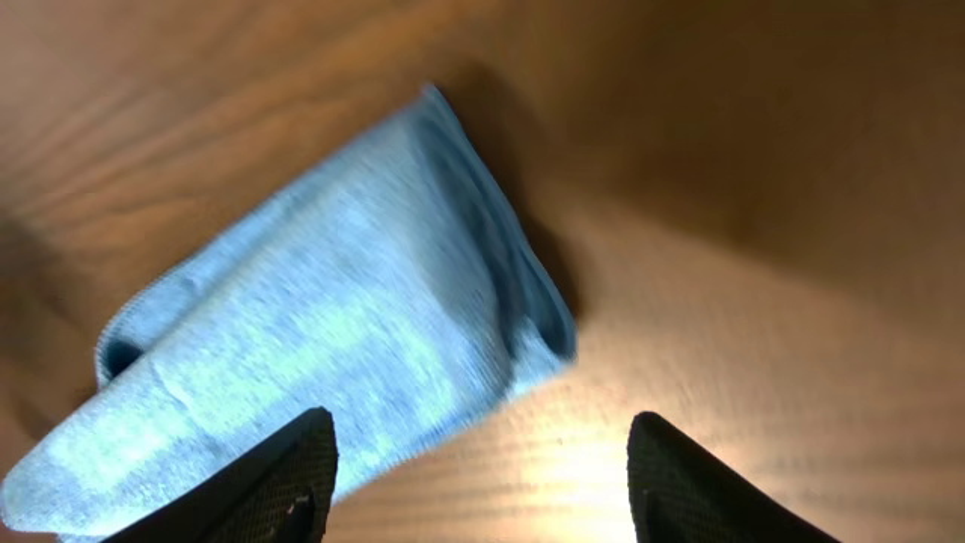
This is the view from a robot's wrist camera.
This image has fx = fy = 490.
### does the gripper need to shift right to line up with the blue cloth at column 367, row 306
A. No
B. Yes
A

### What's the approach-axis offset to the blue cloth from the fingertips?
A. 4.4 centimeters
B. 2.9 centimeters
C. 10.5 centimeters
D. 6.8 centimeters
D

